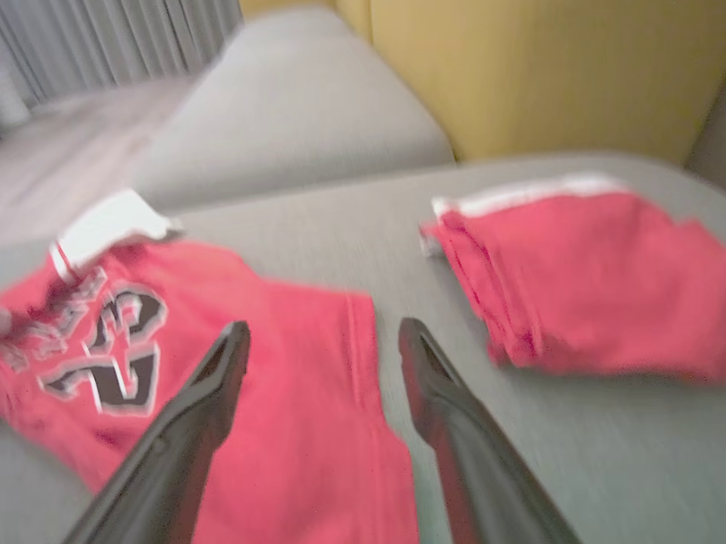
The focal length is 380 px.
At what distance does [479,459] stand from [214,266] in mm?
252

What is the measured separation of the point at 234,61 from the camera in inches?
46.42

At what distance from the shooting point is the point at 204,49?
3.11 meters

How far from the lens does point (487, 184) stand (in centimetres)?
40.2

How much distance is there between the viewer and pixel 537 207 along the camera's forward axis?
27.9 centimetres

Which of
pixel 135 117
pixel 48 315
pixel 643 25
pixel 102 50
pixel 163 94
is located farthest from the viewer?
pixel 102 50

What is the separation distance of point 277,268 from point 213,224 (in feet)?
0.40

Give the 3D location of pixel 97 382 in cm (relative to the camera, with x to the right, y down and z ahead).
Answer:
(-16.3, 6.8, 21.3)

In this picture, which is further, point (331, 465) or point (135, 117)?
point (135, 117)

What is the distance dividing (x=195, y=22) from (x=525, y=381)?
3723 mm

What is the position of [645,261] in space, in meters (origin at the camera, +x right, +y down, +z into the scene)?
(0.166, -0.006, 0.242)

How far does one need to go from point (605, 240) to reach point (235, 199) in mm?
506

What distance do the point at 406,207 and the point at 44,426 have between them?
1.032ft

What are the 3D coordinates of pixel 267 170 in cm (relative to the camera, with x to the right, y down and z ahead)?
(-15.0, -15.8, 59.5)

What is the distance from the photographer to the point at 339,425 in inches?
7.44

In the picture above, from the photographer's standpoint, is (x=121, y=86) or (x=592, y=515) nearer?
(x=592, y=515)

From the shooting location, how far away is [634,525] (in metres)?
0.16

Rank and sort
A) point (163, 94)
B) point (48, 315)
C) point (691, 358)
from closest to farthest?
point (691, 358) < point (48, 315) < point (163, 94)

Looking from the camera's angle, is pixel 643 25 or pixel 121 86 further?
pixel 121 86

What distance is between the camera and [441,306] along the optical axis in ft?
0.86

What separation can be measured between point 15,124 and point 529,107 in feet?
11.17

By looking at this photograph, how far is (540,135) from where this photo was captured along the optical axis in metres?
0.56

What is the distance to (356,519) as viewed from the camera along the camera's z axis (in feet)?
0.52
